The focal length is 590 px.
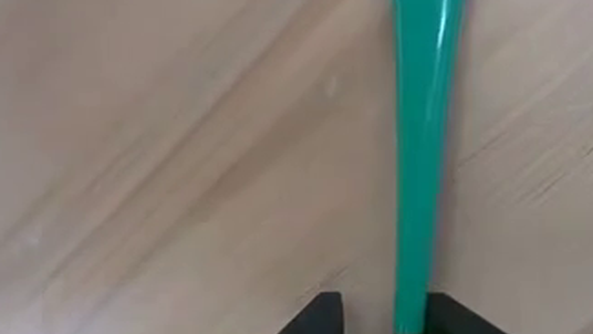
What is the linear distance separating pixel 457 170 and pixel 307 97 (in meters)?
0.03

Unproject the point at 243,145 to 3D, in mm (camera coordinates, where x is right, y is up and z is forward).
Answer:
(-9, 4, 102)

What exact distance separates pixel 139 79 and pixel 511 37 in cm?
6.1

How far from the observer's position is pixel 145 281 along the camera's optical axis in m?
0.11

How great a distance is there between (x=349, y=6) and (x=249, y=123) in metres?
0.03

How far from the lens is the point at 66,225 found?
0.11m

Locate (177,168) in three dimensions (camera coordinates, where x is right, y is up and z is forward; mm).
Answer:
(-20, -1, 103)

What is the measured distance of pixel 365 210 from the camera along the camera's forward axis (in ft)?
0.34

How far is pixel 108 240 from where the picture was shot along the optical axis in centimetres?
10.7

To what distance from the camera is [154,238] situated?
0.350 ft

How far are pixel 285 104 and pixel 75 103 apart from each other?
0.113ft

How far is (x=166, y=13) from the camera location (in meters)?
0.10

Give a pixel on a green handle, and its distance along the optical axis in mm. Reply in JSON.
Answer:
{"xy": [422, 88], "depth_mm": 94}

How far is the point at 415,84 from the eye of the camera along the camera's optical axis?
9.4cm

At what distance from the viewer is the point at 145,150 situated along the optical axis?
4.03 inches
